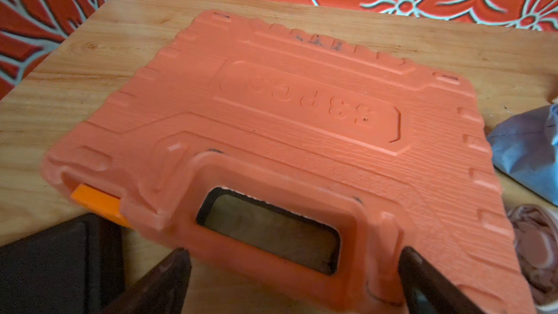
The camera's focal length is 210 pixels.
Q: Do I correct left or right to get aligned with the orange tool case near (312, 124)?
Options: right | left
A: right
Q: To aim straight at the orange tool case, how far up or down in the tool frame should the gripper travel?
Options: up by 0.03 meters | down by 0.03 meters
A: up by 0.03 meters
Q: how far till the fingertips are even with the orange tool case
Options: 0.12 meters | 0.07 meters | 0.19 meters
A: 0.07 meters
